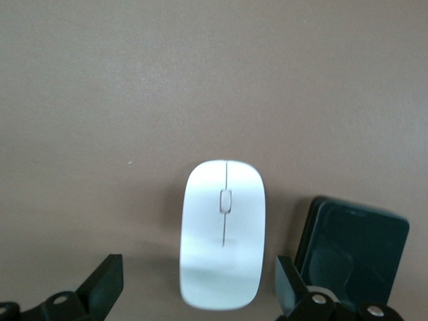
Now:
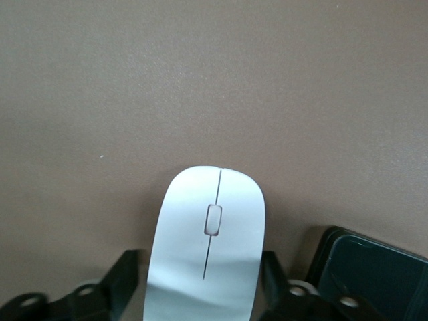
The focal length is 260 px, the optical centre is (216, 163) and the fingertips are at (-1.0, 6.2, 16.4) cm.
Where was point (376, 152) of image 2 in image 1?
[346, 134]
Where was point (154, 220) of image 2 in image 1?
[177, 208]
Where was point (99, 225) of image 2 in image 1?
[133, 217]
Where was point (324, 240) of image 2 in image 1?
[311, 208]
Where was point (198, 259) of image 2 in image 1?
[217, 233]
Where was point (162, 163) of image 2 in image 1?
[178, 162]
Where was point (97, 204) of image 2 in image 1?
[130, 201]
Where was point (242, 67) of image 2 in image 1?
[234, 78]
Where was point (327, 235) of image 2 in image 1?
[313, 204]
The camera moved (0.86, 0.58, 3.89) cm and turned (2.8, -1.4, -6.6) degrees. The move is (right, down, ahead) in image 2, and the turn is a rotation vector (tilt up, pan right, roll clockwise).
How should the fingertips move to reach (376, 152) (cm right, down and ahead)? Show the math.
In image 1: (346, 134)
Lens distortion: small
Corrected for the turn = (346, 134) rotated by (-2.8, 1.4, 6.6) degrees = (355, 162)
Parallax in x = 355 - 376 = -21 px
Pixels from centre = 355 - 216 = 139 px
Depth = (focal length * move right - pixels from centre * move ahead) / parallax = (260 * 0.86 - 139 * 3.89) / (-21) = (223.6 - 540.71) / (-21) = -317.11 / (-21) = 15.1 cm
Right of the camera = (x - centre x) * depth / focal length = (376 - 216) * 15.1 / 260 = 9.3 cm
Down from the camera = (y - centre y) * depth / focal length = (152 - 163) * 15.1 / 260 = -0.6 cm
From the fingertips = (right, down, depth) - fingertips = (9.3, -0.6, 15.1) - (-1.0, 6.2, 16.4) = (10.3, -6.8, -1.3) cm
If I closed now, would that point be between the fingertips? no
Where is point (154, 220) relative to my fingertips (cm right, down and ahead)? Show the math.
In image 1: (177, 208)
Lens distortion: small
Corrected for the turn = (177, 208) rotated by (-2.8, 1.4, 6.6) degrees = (177, 217)
Parallax in x = 177 - 154 = 23 px
Pixels from centre = 177 - 216 = -39 px
Depth = (focal length * move right - pixels from centre * move ahead) / parallax = (260 * 0.86 - (-39) * 3.89) / 23 = (223.6 - (-151.71)) / 23 = 375.31 / 23 = 16.3 cm
Right of the camera = (x - centre x) * depth / focal length = (154 - 216) * 16.3 / 260 = -3.9 cm
Down from the camera = (y - centre y) * depth / focal length = (220 - 163) * 16.3 / 260 = 3.6 cm
From the fingertips = (right, down, depth) - fingertips = (-3.9, 3.6, 16.3) - (-1.0, 6.2, 16.4) = (-2.9, -2.6, -0.1) cm
If I closed now, would that point be between the fingertips? no
